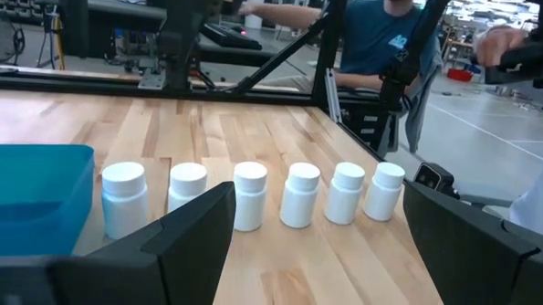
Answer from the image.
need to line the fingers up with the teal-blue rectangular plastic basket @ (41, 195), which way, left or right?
left

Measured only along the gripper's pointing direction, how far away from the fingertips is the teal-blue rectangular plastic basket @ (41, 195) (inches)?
7.3 inches

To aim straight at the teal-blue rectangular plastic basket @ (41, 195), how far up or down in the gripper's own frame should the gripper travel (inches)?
down by 4.3 inches

